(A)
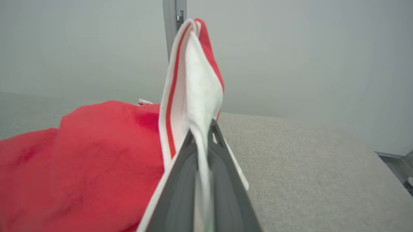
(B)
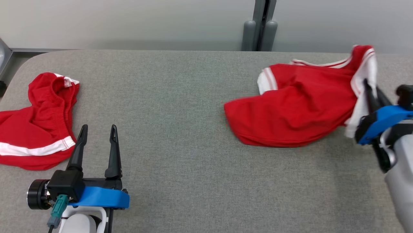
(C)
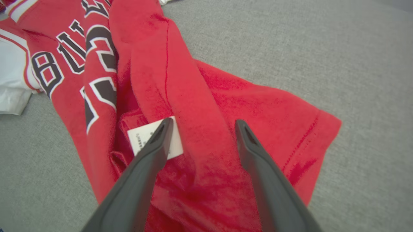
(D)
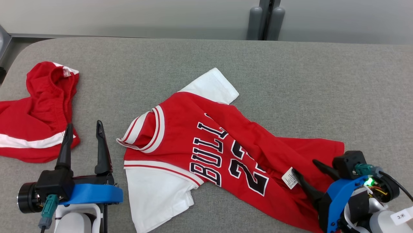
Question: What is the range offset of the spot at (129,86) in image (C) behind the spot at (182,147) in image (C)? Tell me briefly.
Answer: My estimate is 2.3 centimeters.

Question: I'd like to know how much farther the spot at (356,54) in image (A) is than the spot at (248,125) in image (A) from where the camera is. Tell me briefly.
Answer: Depth difference is 13.6 centimeters.

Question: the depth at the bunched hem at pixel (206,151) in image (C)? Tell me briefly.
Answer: It's about 11.2 centimeters away.

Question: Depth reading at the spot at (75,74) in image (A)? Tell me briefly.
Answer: It's roughly 60.2 centimeters from the lens.

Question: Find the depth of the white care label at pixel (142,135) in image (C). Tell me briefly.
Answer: 10.4 centimeters, roughly.

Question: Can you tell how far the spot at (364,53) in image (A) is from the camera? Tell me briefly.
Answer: It's roughly 43.1 centimeters from the lens.

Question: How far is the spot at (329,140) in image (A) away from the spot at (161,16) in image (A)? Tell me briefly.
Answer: Straight line: 50.9 centimeters.

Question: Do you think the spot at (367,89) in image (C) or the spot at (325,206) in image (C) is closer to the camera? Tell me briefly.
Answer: The nearer one is the spot at (325,206) in image (C).

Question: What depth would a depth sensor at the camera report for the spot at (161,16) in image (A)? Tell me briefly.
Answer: Approximately 44.5 centimeters.

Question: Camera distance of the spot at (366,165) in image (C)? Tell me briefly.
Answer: Estimated at 11.5 centimeters.

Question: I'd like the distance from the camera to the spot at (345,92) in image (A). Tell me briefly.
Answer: Looks like 51.4 centimeters.

